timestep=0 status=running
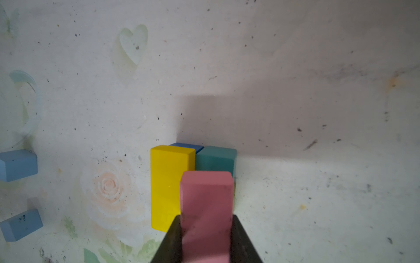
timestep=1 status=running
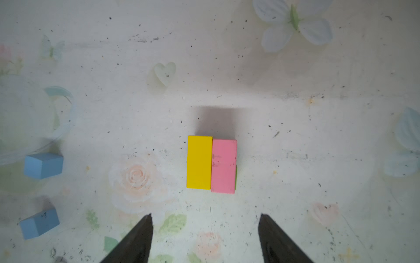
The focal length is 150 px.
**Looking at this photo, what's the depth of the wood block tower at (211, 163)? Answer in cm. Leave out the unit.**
17.2

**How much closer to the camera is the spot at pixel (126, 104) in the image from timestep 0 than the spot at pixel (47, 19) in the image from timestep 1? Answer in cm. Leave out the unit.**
7.9

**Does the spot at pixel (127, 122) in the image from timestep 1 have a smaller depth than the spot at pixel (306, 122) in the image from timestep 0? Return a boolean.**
False

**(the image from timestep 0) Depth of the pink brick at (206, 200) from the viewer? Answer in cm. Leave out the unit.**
7.8

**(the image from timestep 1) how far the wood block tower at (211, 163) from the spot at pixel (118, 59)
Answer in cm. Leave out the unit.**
20.8

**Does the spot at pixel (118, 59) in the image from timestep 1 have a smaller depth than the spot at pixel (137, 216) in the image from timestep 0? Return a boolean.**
False

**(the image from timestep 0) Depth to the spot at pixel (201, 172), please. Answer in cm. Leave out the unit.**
8.6

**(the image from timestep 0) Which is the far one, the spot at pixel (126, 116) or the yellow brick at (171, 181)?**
spot at pixel (126, 116)

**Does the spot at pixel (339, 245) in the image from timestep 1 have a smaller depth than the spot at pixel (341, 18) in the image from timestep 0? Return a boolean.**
False

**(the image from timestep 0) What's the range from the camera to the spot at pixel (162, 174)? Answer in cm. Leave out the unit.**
10.5

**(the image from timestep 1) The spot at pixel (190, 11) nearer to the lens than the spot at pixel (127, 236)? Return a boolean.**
False

